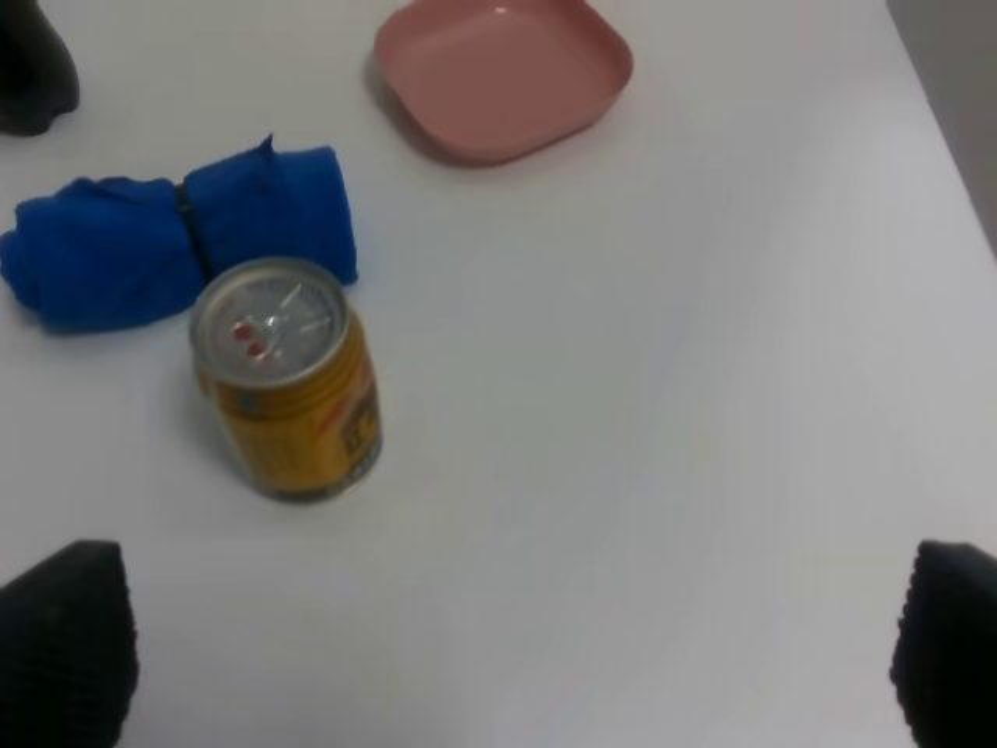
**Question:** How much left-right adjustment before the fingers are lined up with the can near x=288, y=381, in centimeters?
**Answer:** left by 7.9 cm

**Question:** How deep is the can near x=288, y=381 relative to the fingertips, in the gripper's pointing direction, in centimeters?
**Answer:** 21.9 cm

